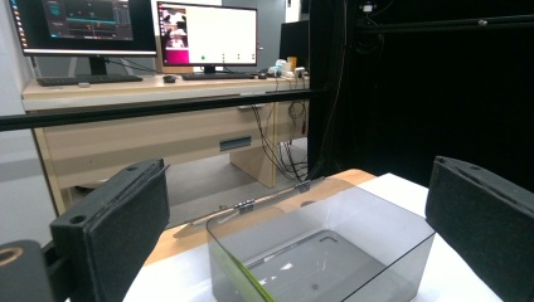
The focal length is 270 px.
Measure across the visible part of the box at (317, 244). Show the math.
True span ≈ 24.8 cm
Edges: (209, 244), (431, 244)
Span in the image = 431 − 209 = 222 px
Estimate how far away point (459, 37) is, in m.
1.10
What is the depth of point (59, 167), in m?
1.17
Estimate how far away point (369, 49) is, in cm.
141.6
